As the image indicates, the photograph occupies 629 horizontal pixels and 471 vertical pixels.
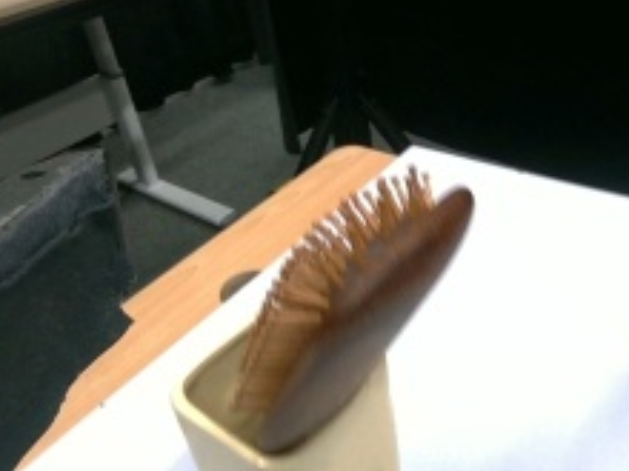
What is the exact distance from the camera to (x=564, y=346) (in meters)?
0.418

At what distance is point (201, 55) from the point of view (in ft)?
8.203

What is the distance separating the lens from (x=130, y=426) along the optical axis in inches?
17.02

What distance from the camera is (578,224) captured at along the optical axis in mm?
517

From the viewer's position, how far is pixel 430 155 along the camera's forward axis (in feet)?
2.137

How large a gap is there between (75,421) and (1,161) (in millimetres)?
1404

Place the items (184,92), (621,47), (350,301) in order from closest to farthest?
(350,301)
(621,47)
(184,92)

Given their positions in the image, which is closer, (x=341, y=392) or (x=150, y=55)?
(x=341, y=392)

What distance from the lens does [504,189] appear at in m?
0.576

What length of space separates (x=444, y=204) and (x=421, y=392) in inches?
9.53

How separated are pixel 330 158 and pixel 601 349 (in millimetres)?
390

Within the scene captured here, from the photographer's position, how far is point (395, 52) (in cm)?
135.3

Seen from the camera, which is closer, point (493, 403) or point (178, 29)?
point (493, 403)

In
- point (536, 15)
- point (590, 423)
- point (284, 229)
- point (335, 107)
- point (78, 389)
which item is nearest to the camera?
point (590, 423)

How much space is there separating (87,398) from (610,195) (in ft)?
1.514

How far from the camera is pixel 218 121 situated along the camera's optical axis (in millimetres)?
2328

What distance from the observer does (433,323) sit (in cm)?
45.6

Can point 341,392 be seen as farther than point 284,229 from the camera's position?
No

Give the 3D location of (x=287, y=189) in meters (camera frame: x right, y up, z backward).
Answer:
(-0.027, 0.050, -0.673)

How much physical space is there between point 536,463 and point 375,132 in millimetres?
1311

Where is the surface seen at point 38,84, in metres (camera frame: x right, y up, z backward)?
(-0.830, 0.463, -1.960)

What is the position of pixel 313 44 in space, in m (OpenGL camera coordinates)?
(-0.001, 0.468, -1.501)

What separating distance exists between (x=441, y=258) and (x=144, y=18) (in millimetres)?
2290
